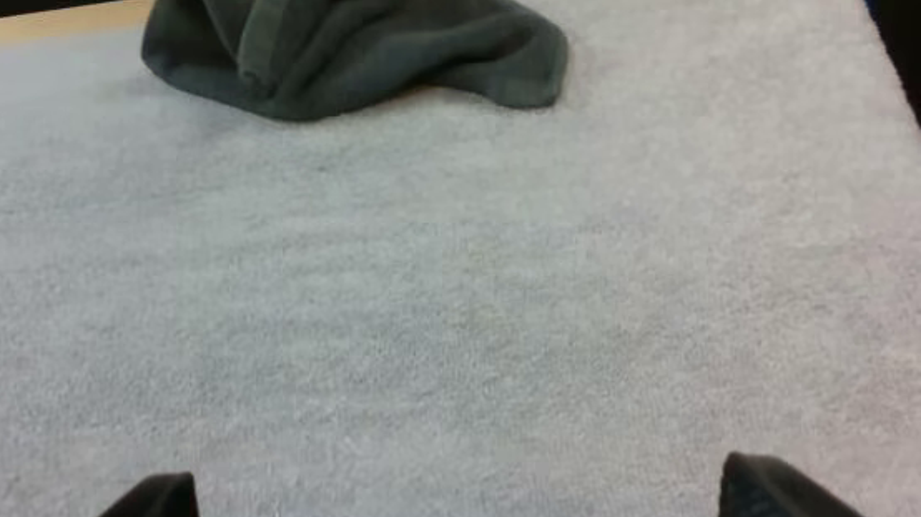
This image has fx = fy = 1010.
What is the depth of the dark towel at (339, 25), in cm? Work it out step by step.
Real size ~ 23.4 cm
Opposite edges: (146, 36), (536, 14)
Size in pixels = sqrt((536 - 146)**2 + (36 - 14)**2) = 391 px
Depth = focal length * real size / size in pixels = 1010 * 23.4 / 391 = 60.4 cm
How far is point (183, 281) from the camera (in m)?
0.50
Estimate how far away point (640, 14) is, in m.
0.59
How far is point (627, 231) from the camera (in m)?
0.46
